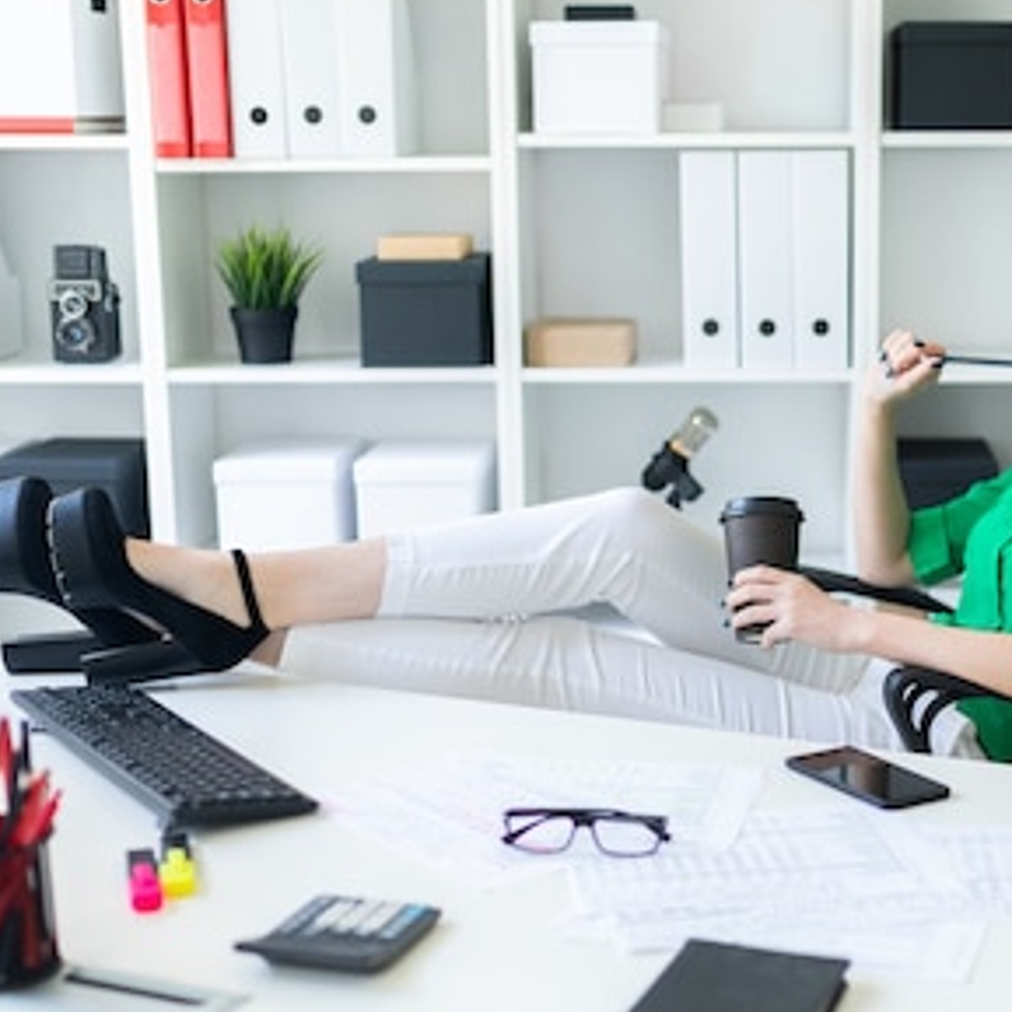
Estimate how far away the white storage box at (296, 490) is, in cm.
338.1
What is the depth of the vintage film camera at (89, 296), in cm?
342.6
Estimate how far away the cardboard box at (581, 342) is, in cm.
337.5
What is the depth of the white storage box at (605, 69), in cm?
326.4
